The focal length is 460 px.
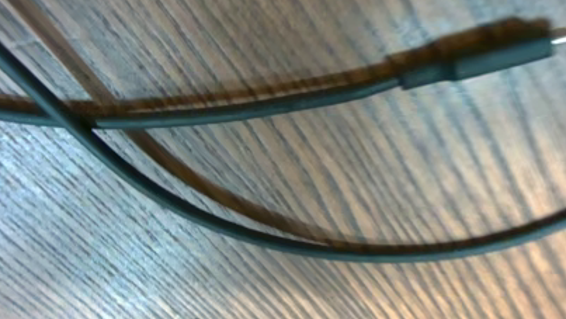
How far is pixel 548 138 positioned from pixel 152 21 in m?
0.105

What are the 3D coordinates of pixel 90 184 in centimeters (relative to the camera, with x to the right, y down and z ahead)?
(-5.1, 0.7, 12.8)

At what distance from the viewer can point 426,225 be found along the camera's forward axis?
0.129 metres

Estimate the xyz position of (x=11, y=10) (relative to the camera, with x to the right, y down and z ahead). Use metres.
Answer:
(-0.061, -0.034, 0.112)

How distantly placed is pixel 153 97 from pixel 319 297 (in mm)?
76

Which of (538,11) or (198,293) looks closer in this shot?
(538,11)

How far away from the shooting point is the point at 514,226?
0.128 m

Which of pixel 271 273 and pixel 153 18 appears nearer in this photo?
pixel 153 18

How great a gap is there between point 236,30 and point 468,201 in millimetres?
77

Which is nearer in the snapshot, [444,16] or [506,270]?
[444,16]

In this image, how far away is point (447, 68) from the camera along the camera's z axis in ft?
0.359

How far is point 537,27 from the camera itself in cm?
10.7

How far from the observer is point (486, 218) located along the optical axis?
0.416ft

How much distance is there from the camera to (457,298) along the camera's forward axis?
138mm

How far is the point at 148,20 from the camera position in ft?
0.365

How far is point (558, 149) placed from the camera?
0.118 meters

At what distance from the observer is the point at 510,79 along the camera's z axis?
0.366 feet

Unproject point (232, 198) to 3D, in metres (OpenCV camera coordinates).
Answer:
(-0.014, 0.011, 0.128)

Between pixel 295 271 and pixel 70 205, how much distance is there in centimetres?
6.6

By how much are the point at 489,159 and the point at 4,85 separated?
12.5cm

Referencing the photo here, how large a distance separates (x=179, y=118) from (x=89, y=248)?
0.163 ft
